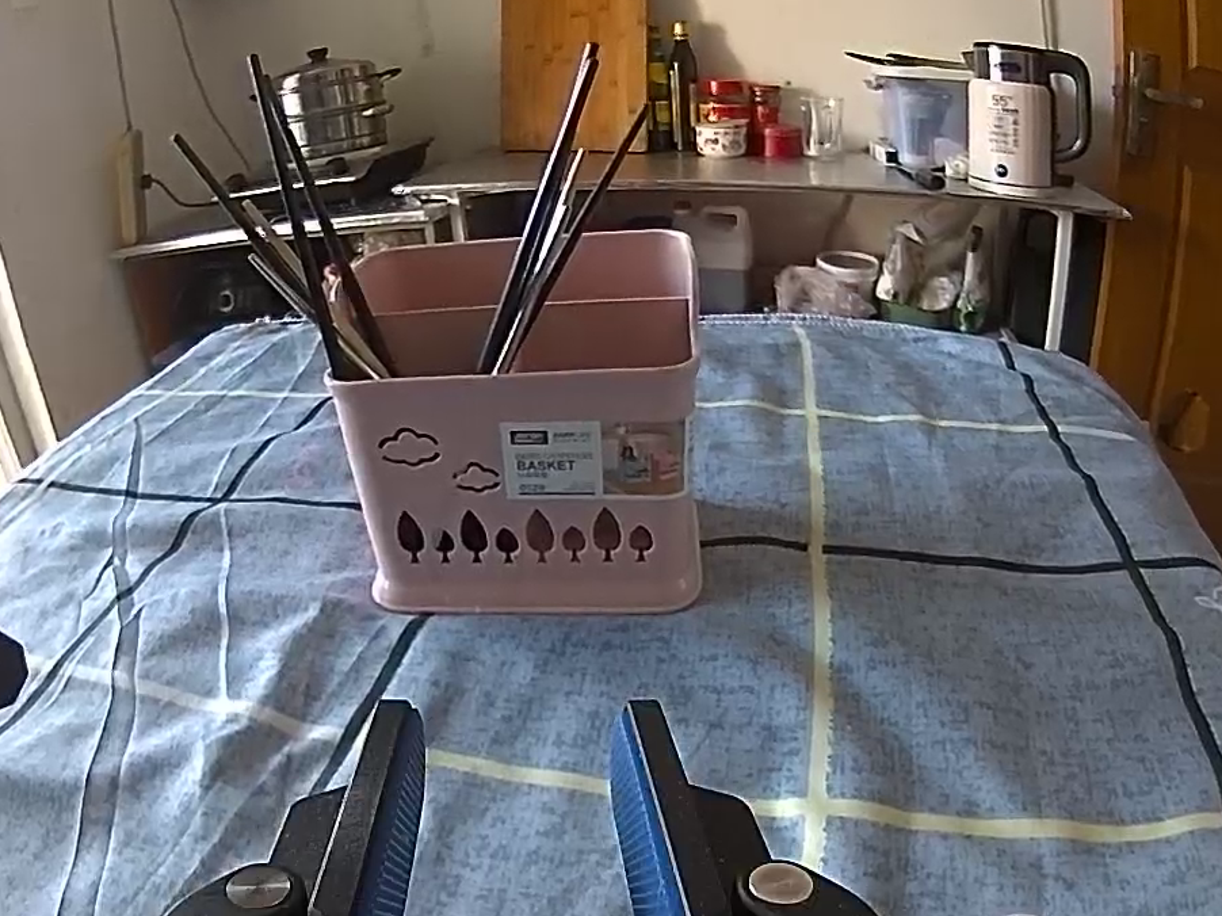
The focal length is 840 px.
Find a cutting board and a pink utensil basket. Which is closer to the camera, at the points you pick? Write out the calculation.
Cutting board: at (565, 3), depth ≈ 145.5 cm
Pink utensil basket: at (534, 485), depth ≈ 33.4 cm
Comparison: 33.4 < 145.5
Closer: pink utensil basket
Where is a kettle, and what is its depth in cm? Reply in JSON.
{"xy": [1016, 149], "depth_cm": 99.7}
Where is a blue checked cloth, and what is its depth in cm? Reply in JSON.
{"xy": [972, 657], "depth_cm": 29.2}
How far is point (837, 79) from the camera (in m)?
1.406
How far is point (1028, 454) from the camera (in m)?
0.423
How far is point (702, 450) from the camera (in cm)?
46.5
